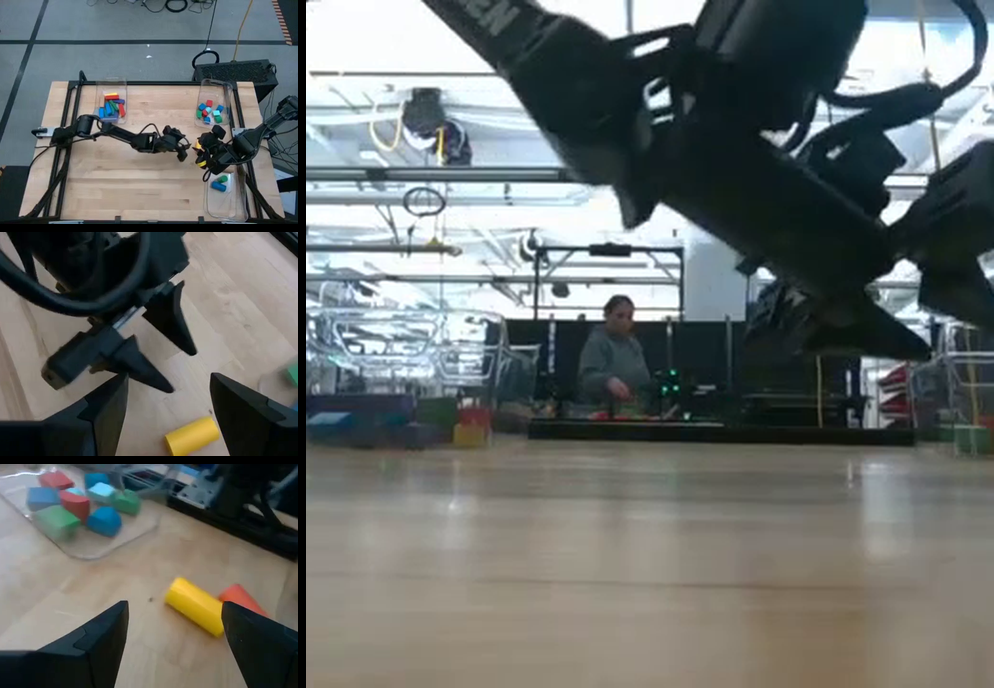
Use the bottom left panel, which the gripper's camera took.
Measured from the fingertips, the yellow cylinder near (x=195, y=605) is 3.0 inches away.
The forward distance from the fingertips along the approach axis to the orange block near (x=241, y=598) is 3.1 inches.
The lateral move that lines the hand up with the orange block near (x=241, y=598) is 2.8 inches right.
